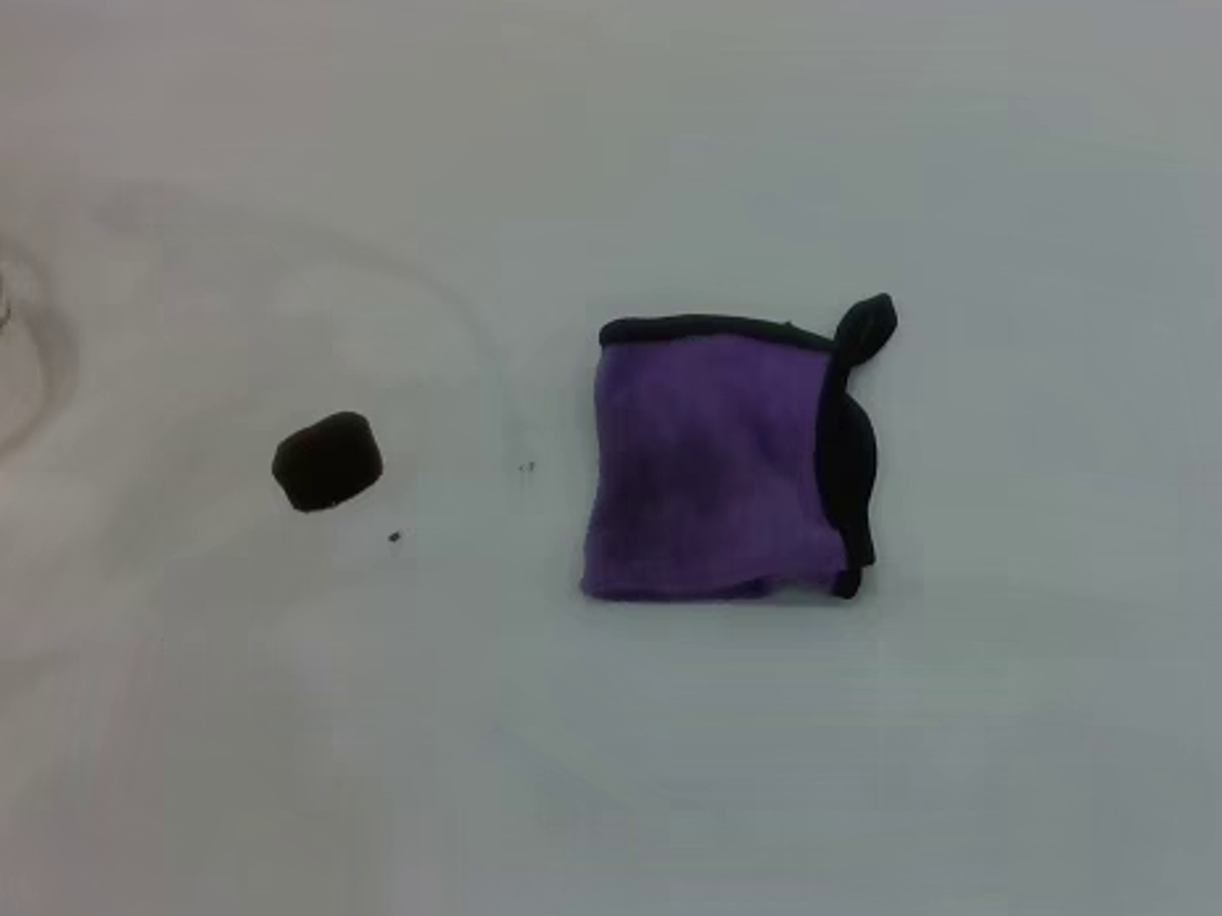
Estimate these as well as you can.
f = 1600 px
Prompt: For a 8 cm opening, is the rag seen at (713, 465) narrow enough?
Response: No

